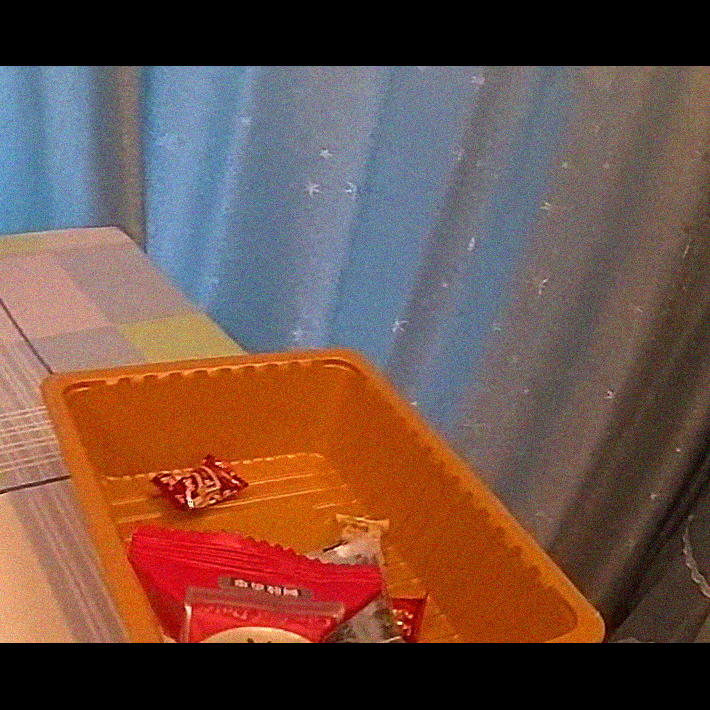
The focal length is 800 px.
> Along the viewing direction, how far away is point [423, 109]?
Around 96.4 centimetres.
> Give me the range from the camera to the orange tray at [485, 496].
Around 43.7 centimetres.
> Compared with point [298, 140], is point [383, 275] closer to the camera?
No.
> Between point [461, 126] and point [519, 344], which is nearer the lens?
Point [461, 126].
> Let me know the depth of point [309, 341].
Around 103.6 centimetres.
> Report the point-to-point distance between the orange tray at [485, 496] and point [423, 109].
Around 65.1 centimetres.
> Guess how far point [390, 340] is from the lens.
Around 116.3 centimetres.
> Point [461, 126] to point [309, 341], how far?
Around 34.5 centimetres.
